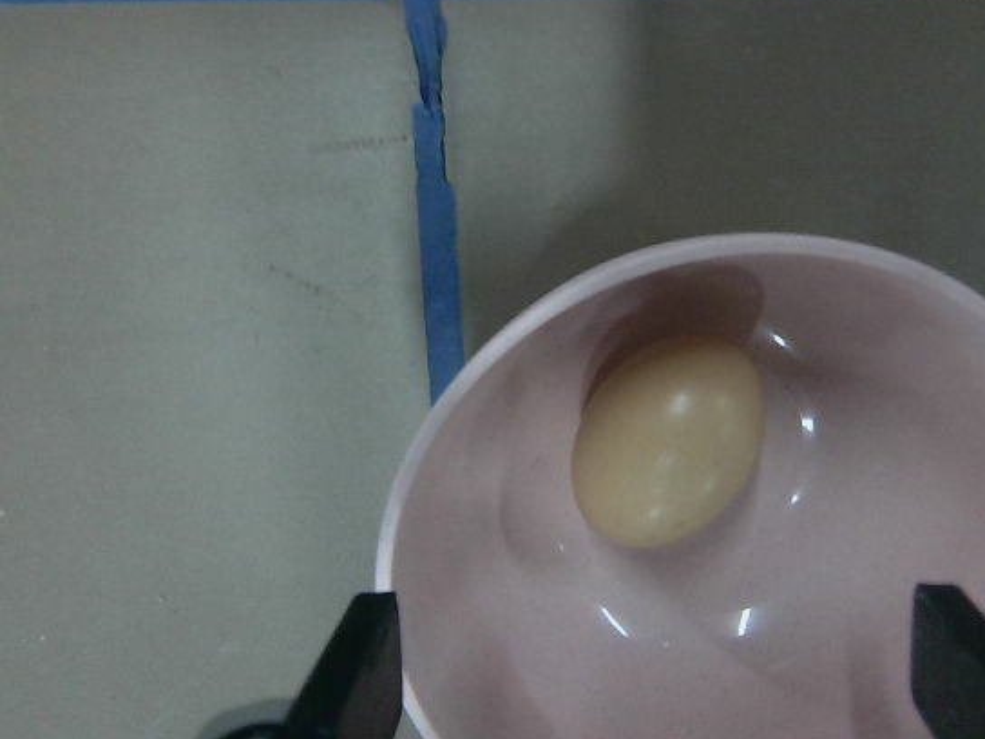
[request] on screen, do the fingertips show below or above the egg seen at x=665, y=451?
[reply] below
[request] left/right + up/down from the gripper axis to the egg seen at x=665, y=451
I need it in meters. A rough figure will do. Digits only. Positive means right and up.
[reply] 0.01, 0.02
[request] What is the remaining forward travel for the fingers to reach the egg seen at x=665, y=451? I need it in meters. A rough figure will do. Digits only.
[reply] 0.04
